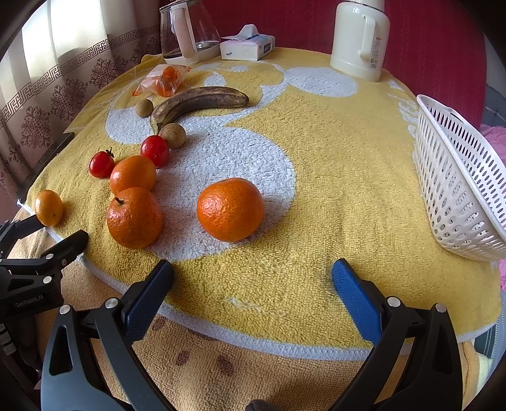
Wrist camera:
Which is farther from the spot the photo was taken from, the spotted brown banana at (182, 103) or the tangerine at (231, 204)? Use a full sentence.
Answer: Checking the spotted brown banana at (182, 103) against the tangerine at (231, 204), the farther from the camera turns out to be the spotted brown banana.
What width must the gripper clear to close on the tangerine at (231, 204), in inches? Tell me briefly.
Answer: The tangerine at (231, 204) is approximately 1.5 in in width.
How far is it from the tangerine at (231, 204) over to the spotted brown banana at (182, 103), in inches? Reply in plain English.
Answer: Straight-line distance, the tangerine at (231, 204) to the spotted brown banana at (182, 103): 6.8 in.
